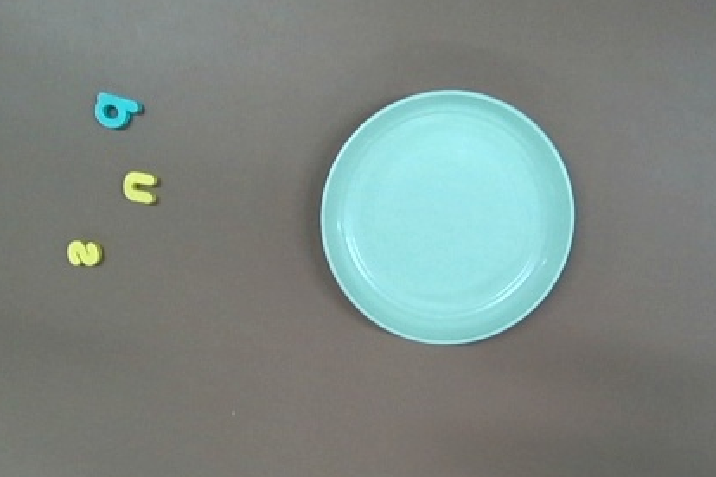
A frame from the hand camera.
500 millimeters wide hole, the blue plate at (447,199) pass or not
Yes

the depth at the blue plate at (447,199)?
The camera is 54.1 centimeters from the blue plate at (447,199).

